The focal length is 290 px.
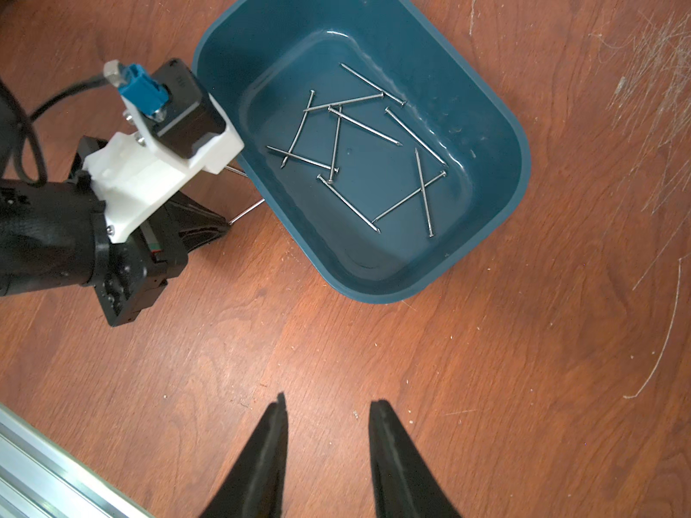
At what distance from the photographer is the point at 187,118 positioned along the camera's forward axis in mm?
141

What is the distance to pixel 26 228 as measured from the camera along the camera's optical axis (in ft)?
0.429

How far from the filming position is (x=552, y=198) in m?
0.260

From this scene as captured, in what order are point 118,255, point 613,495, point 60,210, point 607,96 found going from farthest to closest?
point 607,96
point 613,495
point 118,255
point 60,210

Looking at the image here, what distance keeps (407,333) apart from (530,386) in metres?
0.106

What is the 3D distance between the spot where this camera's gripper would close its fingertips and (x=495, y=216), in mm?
158

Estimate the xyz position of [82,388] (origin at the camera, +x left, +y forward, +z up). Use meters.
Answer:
(0.248, 0.262, -0.113)

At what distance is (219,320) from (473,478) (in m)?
0.249

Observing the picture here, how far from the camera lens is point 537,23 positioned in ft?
0.898

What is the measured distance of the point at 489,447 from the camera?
24.6cm

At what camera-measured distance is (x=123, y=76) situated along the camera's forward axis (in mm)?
125

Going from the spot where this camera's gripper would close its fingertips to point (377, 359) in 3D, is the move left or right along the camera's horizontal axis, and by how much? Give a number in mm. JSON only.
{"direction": "right", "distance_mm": 31}

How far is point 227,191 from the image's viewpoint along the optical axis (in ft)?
0.882

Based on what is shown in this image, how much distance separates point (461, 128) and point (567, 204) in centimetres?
11.1

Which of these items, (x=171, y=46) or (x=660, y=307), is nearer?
(x=660, y=307)

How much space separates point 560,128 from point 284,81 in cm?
25.3

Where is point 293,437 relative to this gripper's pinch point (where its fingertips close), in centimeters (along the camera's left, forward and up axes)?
(4.2, 15.6, -9.5)

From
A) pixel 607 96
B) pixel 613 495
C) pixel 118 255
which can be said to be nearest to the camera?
pixel 118 255

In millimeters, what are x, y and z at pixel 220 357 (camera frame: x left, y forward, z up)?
(114, 259, -83)

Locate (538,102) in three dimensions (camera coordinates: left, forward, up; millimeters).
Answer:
(-172, 267, 131)

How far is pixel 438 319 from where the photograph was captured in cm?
25.5

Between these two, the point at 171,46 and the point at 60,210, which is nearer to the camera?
the point at 60,210

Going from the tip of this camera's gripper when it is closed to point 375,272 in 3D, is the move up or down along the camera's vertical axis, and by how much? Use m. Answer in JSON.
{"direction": "up", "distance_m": 0.039}

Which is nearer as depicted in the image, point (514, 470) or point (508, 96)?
point (514, 470)

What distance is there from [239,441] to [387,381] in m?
0.139

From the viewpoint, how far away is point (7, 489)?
10.08 inches

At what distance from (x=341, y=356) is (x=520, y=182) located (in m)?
0.182
